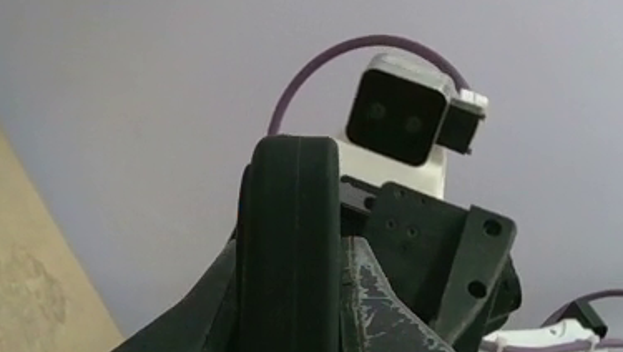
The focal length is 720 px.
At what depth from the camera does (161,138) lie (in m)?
0.812

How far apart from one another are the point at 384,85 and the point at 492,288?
4.02 inches

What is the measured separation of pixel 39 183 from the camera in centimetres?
81.0

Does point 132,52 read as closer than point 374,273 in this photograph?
No

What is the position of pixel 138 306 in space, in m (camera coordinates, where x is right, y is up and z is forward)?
(-0.195, -0.146, 0.827)

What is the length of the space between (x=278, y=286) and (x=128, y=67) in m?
0.751

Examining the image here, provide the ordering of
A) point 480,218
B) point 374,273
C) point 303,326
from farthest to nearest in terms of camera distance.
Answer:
1. point 480,218
2. point 374,273
3. point 303,326

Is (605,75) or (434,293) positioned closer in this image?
(434,293)

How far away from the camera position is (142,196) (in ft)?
2.687

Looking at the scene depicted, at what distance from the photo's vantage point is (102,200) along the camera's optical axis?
0.819 m

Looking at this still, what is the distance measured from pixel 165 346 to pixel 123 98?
0.751 m

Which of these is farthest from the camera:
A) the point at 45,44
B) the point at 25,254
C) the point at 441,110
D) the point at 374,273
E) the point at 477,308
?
the point at 45,44

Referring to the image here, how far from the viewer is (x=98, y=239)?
32.16 inches

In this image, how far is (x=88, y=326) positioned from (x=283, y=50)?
1.165ft

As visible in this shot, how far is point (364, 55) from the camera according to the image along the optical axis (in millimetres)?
799

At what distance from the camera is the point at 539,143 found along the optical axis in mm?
811

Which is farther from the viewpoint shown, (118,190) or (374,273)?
(118,190)

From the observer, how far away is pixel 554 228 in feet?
2.698

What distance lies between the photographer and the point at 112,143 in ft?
2.666

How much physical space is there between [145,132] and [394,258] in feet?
1.837

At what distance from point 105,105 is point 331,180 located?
29.49 inches

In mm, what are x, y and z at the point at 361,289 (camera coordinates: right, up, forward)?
(8, -17, 110)

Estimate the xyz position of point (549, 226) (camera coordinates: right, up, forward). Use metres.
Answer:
(0.276, -0.058, 0.822)
